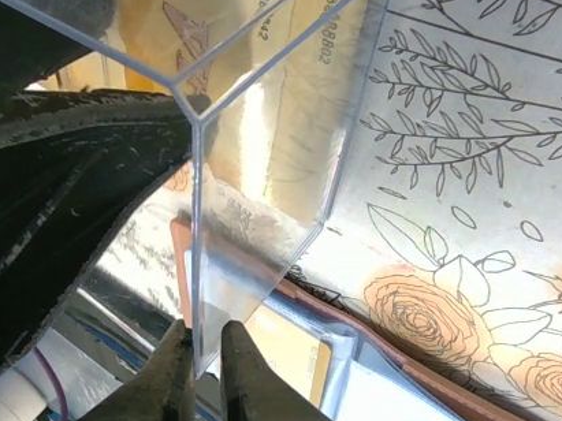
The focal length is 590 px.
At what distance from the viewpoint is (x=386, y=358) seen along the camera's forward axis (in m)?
0.196

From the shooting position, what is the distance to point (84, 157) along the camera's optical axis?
0.119 meters

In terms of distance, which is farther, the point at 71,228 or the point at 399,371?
the point at 399,371

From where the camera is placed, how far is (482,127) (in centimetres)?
13.2

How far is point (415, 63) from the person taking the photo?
13.1 cm

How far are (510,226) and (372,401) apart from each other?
89 millimetres

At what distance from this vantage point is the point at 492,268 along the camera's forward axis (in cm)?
15.4

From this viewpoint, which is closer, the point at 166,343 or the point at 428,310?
the point at 166,343

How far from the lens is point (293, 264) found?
0.197 m

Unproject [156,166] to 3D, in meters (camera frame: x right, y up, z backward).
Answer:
(-0.029, 0.010, -0.137)

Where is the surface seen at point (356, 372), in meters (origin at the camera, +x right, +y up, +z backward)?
(0.025, -0.055, -0.201)

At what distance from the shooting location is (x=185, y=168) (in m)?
0.210

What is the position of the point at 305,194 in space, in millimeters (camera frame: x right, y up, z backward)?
(6, 4, -168)

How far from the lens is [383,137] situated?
0.488 ft

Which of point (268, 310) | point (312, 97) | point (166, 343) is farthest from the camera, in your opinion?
point (268, 310)

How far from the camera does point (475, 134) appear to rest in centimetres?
13.3

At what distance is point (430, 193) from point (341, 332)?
69 millimetres

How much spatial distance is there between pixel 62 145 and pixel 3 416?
0.749m

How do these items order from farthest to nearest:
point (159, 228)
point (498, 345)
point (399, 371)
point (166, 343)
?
1. point (159, 228)
2. point (399, 371)
3. point (498, 345)
4. point (166, 343)

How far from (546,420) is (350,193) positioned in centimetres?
8.9

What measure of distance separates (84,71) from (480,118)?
11.7 centimetres

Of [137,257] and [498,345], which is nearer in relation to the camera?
[498,345]

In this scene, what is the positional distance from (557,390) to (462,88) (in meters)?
0.092
